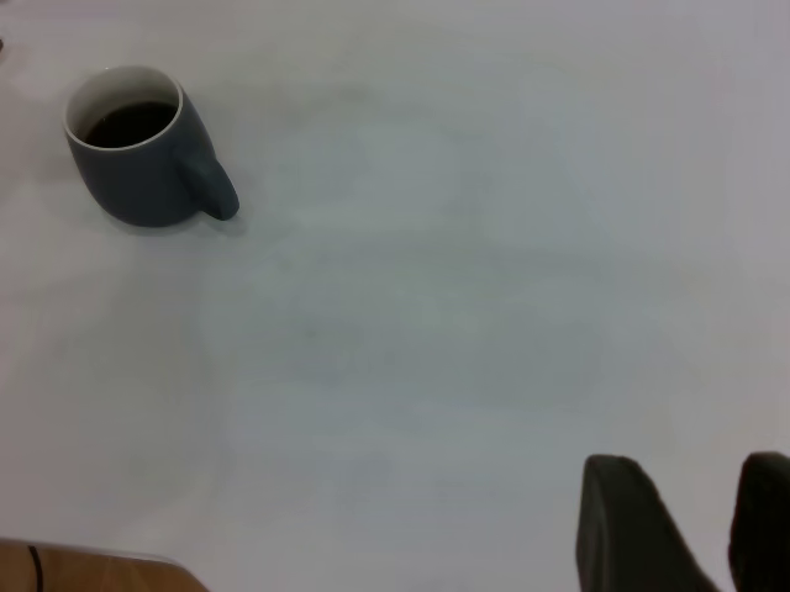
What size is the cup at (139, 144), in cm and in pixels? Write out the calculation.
Real size ≈ 11.9 cm
Endpoints: (105, 70), (177, 224)
Apparent size = √((177 − 105)² + (224 − 70)²) = 170 px
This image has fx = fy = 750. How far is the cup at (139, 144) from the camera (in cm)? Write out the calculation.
Distance = focal length × real size / apparent size = 750 × 11.9 / 170 = 52.5 cm
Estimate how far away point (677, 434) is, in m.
0.494
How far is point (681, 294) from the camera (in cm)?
54.3
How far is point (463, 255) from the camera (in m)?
0.557
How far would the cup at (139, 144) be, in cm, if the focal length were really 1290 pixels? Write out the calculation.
Distance = focal length × real size / apparent size = 1290 × 11.9 / 170 = 90.3 cm
